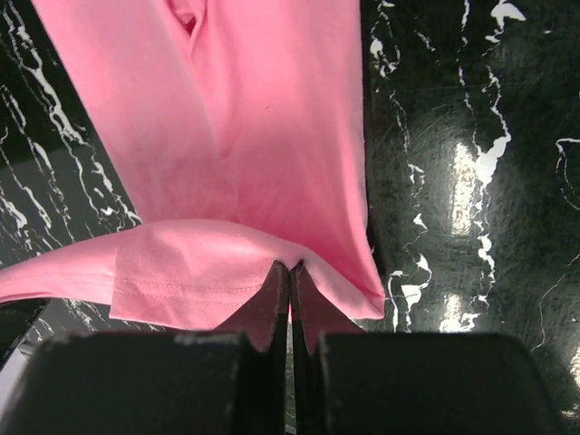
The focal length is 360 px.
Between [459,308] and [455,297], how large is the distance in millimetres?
10

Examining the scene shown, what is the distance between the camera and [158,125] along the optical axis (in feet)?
0.836

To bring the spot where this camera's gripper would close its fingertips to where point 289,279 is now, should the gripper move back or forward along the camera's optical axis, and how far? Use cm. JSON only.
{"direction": "back", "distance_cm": 2.9}

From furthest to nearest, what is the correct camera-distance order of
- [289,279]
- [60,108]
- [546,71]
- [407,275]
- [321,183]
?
[60,108], [407,275], [321,183], [546,71], [289,279]

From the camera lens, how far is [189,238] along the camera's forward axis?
17.3 centimetres

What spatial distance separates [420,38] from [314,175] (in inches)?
3.69

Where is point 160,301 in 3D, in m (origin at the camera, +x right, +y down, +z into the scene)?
(-0.067, 0.040, 0.178)

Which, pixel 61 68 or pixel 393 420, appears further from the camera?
pixel 61 68

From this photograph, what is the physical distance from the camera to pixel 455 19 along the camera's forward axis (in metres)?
0.161

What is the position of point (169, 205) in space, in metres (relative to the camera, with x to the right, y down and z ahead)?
(-0.101, -0.013, 0.290)

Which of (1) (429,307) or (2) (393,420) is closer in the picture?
(2) (393,420)

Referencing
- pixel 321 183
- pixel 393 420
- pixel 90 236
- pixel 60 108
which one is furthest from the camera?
pixel 90 236

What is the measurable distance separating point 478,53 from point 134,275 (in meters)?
0.201

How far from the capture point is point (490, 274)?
0.224 m

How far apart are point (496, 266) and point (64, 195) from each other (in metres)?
0.384

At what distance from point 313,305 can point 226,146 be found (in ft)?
0.555

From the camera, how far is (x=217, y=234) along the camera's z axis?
16.3 cm

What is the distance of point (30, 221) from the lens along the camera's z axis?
0.407 metres

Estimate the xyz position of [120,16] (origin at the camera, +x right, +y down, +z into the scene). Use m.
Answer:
(-0.108, -0.128, 0.219)

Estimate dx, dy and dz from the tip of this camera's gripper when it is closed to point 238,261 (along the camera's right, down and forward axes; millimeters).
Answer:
(-23, -1, 10)

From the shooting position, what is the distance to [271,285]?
11.2 centimetres

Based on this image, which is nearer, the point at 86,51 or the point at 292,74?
the point at 292,74

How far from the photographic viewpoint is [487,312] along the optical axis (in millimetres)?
240

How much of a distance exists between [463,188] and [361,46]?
9.7 cm

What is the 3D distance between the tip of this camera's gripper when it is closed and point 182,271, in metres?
0.059

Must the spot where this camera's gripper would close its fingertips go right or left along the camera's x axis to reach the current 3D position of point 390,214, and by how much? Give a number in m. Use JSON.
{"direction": "right", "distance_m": 0.064}

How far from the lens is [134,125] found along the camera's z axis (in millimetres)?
263
